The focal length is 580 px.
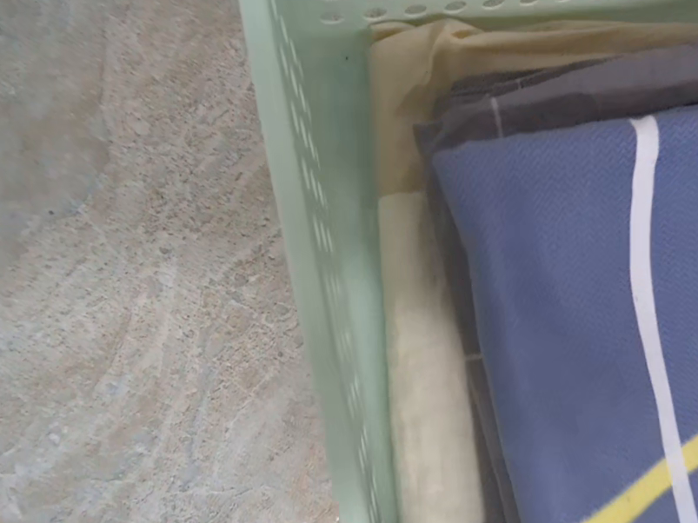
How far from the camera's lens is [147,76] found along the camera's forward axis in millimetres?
235

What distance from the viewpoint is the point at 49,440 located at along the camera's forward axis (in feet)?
0.783

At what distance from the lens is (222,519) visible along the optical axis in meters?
0.236

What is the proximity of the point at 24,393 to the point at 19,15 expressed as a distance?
12.1 cm

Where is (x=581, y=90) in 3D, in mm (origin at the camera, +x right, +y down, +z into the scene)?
(73, -51, 170)

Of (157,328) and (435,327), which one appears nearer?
(435,327)

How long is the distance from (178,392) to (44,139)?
0.093 metres

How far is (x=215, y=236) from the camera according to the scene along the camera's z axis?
23.5 centimetres

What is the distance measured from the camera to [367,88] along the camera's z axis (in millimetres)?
225

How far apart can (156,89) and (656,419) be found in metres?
0.202

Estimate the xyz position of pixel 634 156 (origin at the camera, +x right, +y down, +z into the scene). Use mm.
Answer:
(84, -29, 157)

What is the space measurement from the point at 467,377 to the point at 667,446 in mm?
65

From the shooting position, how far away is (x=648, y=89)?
0.552 ft

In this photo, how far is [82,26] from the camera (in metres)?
0.236

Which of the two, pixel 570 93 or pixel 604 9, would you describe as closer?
pixel 570 93

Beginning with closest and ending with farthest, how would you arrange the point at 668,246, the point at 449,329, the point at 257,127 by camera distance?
1. the point at 668,246
2. the point at 449,329
3. the point at 257,127

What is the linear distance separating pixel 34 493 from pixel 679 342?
0.219 metres

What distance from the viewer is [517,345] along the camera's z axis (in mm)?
162

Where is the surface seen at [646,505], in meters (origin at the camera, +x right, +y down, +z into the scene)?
(0.088, 0.069, 0.161)

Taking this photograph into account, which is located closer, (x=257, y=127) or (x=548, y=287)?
(x=548, y=287)

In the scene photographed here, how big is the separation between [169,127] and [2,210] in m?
0.058

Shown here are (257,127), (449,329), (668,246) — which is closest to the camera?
(668,246)

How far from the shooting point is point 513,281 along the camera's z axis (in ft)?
0.529
